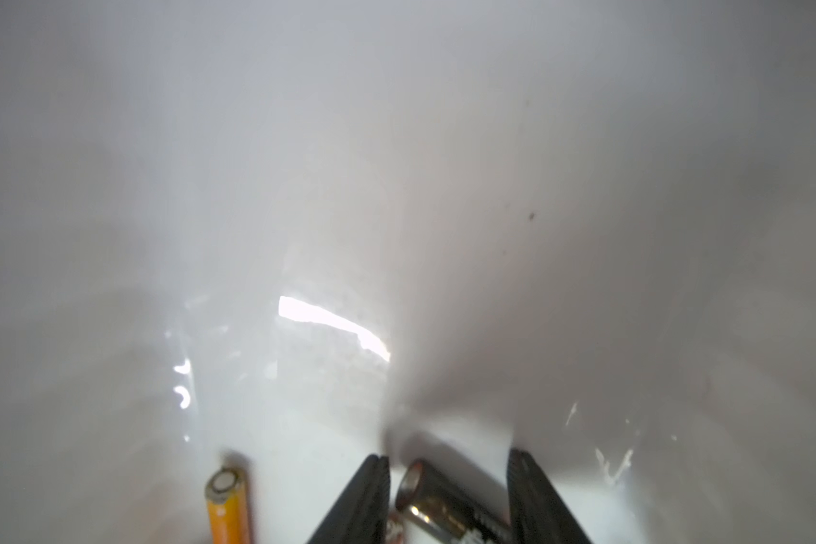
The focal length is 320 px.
fingertips to the orange-red battery at (224, 490) under 0.17 m?
A) Yes
B) No
-> A) Yes
Estimate depth: the black-and-copper battery at (432, 501).
A) 0.15 m
B) 0.09 m
-> B) 0.09 m
